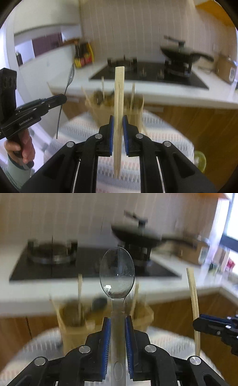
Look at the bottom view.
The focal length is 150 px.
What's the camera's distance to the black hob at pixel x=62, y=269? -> 47.3 cm.
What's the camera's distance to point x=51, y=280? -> 39.6 cm.
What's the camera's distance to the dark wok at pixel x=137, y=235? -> 60.9 cm.
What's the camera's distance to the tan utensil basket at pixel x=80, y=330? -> 22.4 cm.
